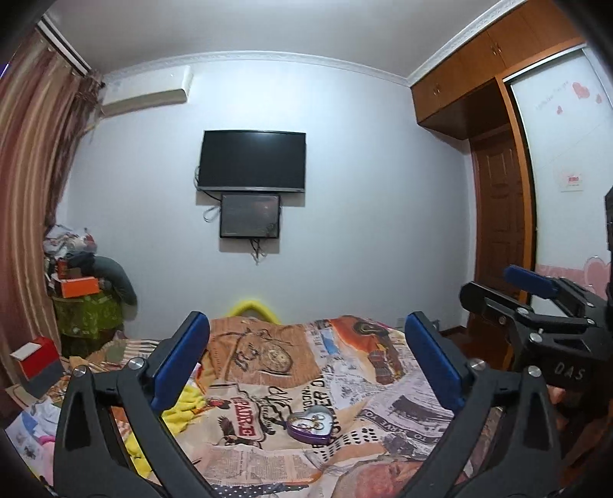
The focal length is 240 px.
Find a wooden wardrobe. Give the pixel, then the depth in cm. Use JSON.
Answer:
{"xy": [498, 215], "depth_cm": 158.2}

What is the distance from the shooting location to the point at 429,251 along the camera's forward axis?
6.103 feet

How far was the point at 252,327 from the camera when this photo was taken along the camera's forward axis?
2.785 ft

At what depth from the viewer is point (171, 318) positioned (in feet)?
4.76

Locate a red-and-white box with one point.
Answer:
(36, 354)

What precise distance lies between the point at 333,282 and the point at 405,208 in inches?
33.21

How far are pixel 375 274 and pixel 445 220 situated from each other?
2.904ft

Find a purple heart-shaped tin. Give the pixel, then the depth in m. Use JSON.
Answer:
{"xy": [311, 423], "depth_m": 0.385}

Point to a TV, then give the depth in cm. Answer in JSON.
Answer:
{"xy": [251, 161], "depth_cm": 146.2}

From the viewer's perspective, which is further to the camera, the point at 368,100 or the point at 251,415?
the point at 368,100

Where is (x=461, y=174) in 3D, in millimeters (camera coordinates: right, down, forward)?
(1550, -727, 1927)

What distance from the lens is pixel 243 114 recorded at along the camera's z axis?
1.50 metres

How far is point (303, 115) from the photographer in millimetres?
1589

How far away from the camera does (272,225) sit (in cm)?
151.1

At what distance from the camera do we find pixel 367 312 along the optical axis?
1762mm

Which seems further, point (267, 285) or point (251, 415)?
point (267, 285)

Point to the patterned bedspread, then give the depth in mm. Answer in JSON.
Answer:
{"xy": [364, 383], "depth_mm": 564}

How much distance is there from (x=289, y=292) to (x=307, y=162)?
3.050ft

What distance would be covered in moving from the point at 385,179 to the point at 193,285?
164.0 cm

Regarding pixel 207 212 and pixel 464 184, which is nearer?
pixel 207 212

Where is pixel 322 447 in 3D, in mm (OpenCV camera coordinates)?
(29, 393, 336)

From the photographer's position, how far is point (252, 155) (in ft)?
4.80
